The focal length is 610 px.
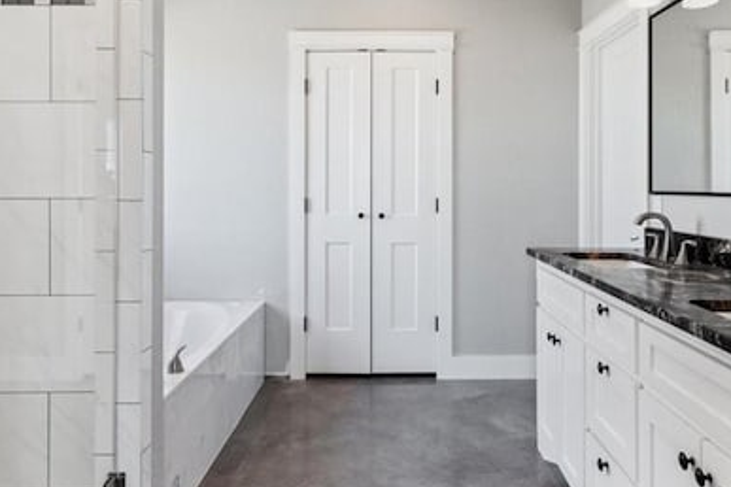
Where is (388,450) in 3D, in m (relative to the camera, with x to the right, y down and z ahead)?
(0.11, 0.92, 2.84)

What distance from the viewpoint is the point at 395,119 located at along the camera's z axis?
373cm

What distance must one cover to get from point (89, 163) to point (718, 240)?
214cm

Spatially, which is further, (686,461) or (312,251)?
(312,251)

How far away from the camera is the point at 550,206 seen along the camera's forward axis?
3758 mm

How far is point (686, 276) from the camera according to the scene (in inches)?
77.4

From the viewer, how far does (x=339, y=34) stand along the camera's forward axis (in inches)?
144

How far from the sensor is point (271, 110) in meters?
3.76

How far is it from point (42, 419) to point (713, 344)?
1711 millimetres

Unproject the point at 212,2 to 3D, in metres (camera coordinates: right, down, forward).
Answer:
(-0.95, -1.50, 3.70)

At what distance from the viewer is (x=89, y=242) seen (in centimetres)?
177

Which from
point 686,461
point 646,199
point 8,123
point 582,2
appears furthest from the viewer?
point 582,2

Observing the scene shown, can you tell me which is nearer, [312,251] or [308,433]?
[308,433]

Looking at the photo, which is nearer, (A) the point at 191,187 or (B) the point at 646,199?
(B) the point at 646,199

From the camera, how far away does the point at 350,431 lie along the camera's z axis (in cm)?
306

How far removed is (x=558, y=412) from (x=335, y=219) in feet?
6.13

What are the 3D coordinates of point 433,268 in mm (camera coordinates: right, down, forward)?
(430, 150, 3834)

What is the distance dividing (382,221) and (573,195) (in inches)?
47.2

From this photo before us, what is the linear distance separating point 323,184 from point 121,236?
2.07 meters

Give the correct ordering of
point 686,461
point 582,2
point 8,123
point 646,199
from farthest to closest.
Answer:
point 582,2
point 646,199
point 8,123
point 686,461

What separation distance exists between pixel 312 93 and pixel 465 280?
4.94 feet

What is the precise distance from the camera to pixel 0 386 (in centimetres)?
175

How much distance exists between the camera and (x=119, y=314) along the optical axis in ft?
5.89
